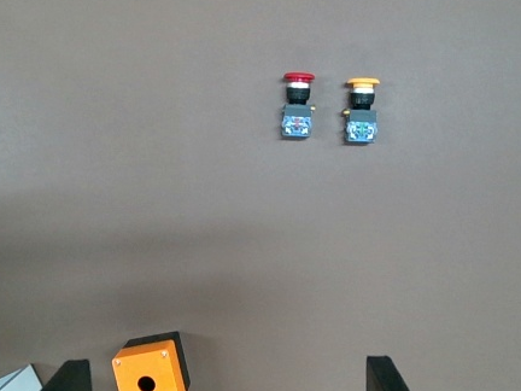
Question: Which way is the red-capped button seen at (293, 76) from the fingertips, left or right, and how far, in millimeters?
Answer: right by 55 millimeters

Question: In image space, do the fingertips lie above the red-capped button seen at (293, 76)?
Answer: no

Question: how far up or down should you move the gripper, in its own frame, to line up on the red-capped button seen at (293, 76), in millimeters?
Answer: up by 156 millimeters

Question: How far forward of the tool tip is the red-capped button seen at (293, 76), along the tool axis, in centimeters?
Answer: 41 centimeters

